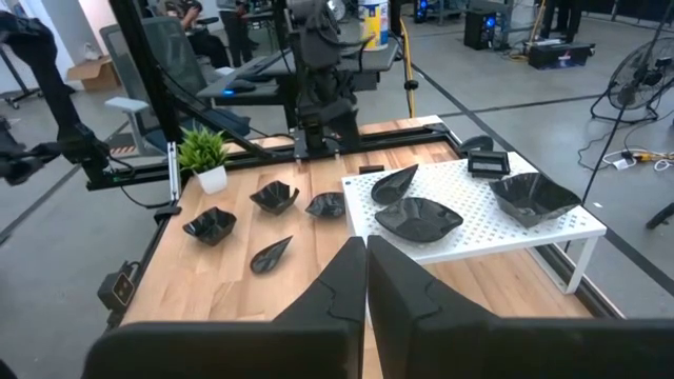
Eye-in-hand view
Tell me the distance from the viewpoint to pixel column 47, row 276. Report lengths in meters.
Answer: 1.84m
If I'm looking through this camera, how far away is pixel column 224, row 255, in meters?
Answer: 0.66m
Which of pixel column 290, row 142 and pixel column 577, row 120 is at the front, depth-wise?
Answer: pixel column 290, row 142
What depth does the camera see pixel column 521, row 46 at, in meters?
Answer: 4.41m
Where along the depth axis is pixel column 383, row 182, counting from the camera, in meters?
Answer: 0.54m
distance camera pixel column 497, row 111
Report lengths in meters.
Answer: 3.05m
